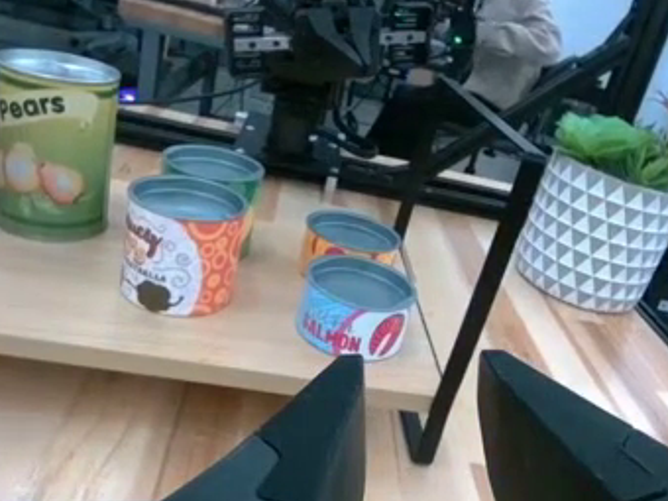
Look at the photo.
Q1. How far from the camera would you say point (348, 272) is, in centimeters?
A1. 36.7

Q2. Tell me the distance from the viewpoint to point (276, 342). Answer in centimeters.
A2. 34.0

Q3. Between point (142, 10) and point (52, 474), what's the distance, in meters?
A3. 1.784

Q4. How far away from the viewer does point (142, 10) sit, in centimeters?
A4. 183.4

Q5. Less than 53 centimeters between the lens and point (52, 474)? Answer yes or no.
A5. Yes.

